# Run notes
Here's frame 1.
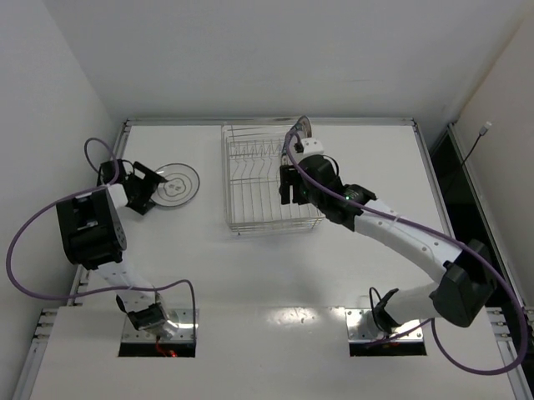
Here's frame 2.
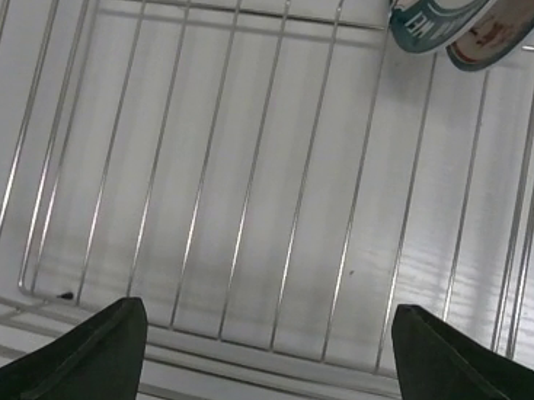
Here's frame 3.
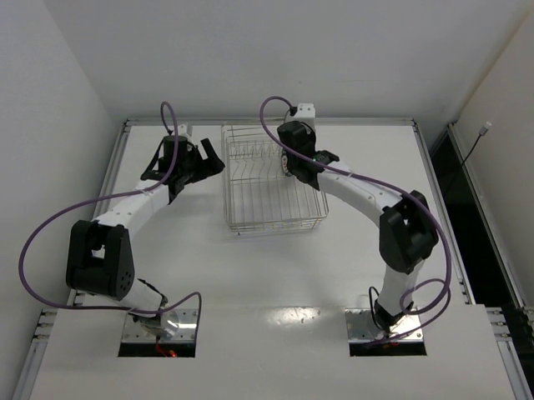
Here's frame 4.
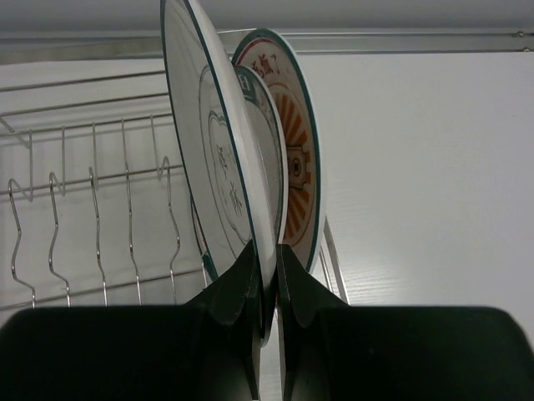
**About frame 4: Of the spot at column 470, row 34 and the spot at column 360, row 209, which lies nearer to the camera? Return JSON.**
{"value": "spot at column 360, row 209"}

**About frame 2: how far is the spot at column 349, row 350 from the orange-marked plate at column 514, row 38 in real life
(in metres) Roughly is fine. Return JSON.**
{"value_m": 0.19}

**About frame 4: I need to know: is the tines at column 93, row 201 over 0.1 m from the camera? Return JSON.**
{"value": true}

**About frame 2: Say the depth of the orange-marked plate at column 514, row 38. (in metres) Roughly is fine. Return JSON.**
{"value_m": 0.22}

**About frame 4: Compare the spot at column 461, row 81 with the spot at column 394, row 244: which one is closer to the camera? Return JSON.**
{"value": "spot at column 394, row 244"}

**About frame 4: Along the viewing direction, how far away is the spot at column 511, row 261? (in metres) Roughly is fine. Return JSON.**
{"value_m": 0.37}

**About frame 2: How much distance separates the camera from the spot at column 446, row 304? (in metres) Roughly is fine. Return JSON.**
{"value_m": 0.32}

